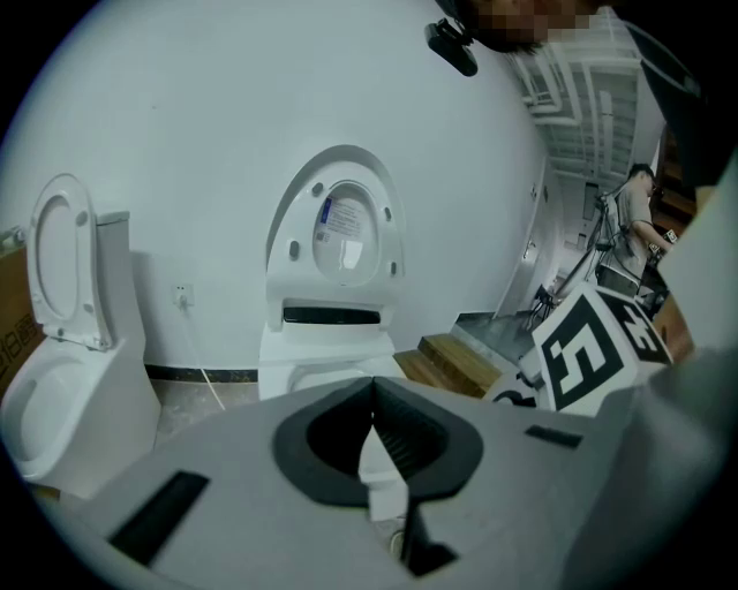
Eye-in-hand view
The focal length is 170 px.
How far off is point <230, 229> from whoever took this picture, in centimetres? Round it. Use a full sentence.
The camera sees point <230, 229> at a depth of 43 cm.

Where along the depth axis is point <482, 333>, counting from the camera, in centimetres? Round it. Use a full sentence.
The distance between the lens and point <482, 333> is 129 cm.

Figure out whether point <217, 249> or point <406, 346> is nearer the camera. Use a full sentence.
For point <406, 346> versus point <217, 249>, closer to the camera is point <217, 249>.

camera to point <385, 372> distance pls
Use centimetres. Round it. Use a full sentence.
The picture puts point <385, 372> at a depth of 49 cm.

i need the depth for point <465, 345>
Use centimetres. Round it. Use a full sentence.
Point <465, 345> appears at a camera distance of 121 cm.

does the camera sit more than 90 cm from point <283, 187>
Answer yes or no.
no

